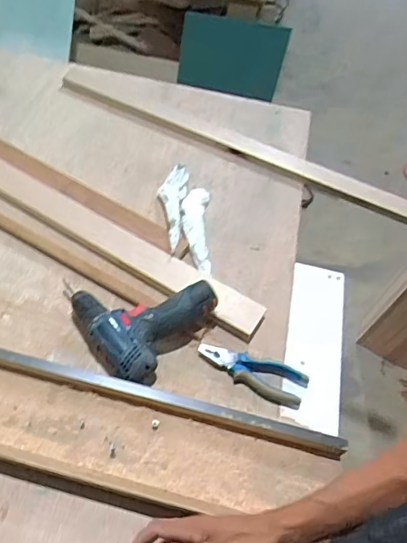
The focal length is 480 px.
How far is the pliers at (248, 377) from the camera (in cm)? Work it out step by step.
Opposite edges: (198, 347), (307, 386)
True size parallel to the image plane ≈ 17.0 cm
Size in pixels = √((307 - 198)² + (386 - 347)²) = 116 px
Depth = focal length × true size / size in pixels = 480 × 17.0 / 116 = 70.3 cm
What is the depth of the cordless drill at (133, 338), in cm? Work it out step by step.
Opposite edges: (69, 301), (217, 301)
True size parallel to the image plane ≈ 22.2 cm
Size in pixels = 217 - 69 = 148 px
Depth = focal length × true size / size in pixels = 480 × 22.2 / 148 = 72.0 cm
